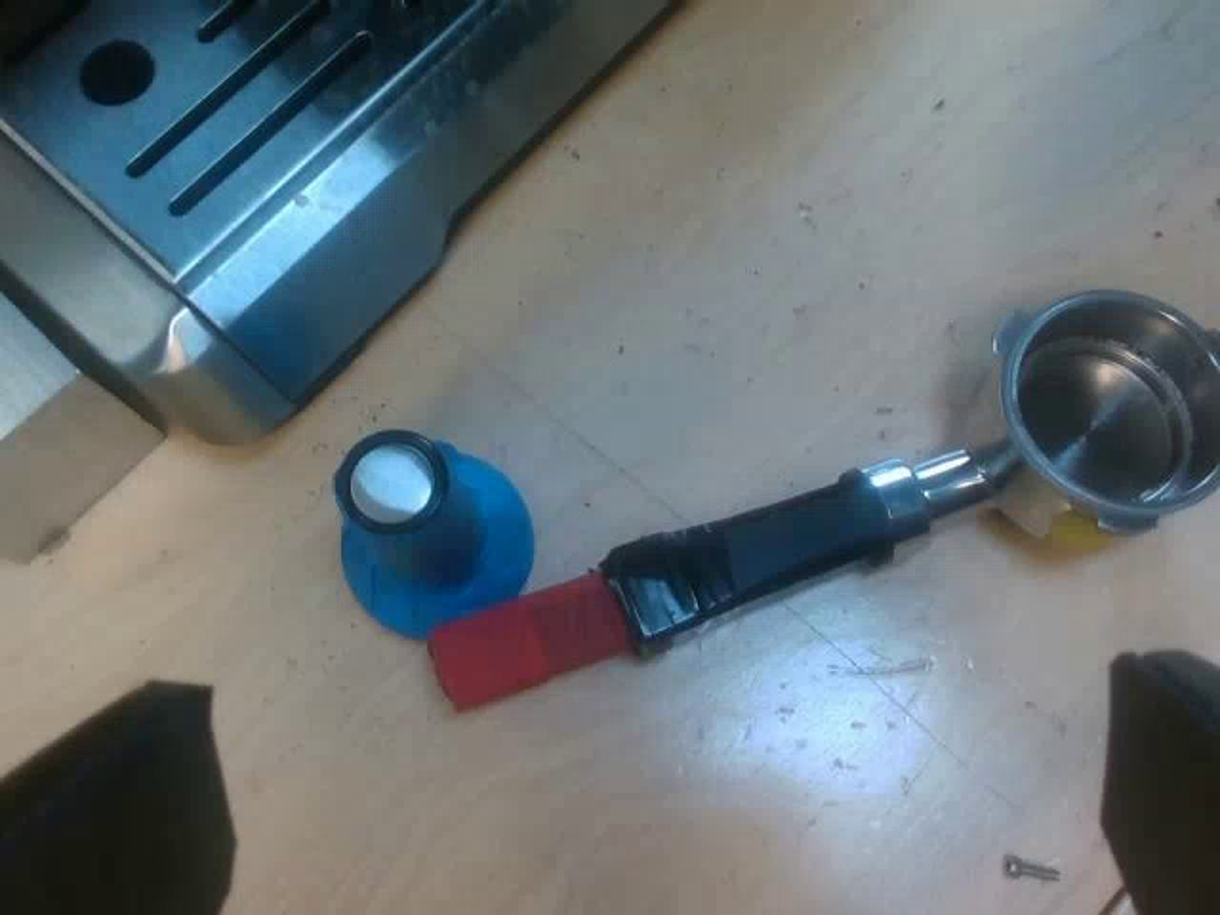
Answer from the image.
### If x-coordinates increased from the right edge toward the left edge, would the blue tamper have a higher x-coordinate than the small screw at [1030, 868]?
Yes

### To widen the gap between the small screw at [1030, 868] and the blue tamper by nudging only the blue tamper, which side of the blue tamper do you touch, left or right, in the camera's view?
Right

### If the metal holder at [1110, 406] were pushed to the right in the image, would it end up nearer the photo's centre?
No

